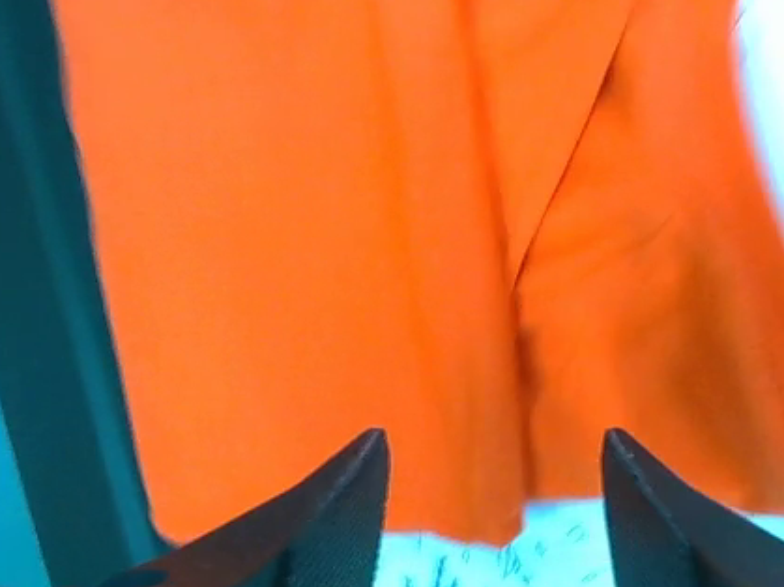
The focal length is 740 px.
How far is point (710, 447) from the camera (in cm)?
21.6
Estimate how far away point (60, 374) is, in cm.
33.5
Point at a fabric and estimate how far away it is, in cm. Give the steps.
Location: (421, 174)
Endpoints: (96, 238), (764, 181)
Size in pixels = sqrt((764 - 96)**2 + (238 - 181)**2) = 670 px
Physical size ~ 21.8 cm
Depth = focal length * physical size / size in pixels = 740 * 21.8 / 670 = 24.1 cm
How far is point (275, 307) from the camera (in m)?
0.24
